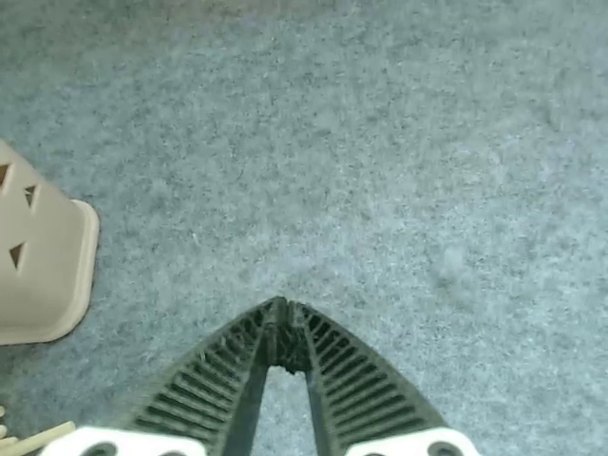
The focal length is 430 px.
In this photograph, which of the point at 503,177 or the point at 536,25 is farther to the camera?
the point at 536,25

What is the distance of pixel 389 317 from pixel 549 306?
2.69 inches

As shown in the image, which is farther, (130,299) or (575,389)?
(130,299)

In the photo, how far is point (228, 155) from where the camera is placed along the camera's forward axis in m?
0.232

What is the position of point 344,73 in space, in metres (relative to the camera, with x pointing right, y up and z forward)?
(0.017, 0.091, 0.251)

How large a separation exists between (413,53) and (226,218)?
0.482ft

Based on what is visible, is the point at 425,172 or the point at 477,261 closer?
the point at 477,261

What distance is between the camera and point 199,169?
229 mm

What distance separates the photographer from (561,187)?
0.209 meters

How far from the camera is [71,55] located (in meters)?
0.275

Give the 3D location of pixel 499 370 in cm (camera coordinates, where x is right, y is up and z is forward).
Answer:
(7.5, -5.8, 17.4)

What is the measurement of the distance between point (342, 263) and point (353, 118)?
0.086m

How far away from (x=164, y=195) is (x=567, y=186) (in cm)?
20.2

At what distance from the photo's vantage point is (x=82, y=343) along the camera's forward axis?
0.193 meters

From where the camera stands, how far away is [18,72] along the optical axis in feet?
0.895

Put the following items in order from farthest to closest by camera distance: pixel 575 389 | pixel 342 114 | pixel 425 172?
pixel 342 114 → pixel 425 172 → pixel 575 389

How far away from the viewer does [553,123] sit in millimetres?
225

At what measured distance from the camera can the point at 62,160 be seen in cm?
23.9

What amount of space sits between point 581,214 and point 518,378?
85 millimetres

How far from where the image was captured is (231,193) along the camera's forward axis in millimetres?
221

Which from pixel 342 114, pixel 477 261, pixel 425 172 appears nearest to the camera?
pixel 477 261

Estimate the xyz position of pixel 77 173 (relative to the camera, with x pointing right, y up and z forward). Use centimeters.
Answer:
(-12.9, 3.0, 23.4)
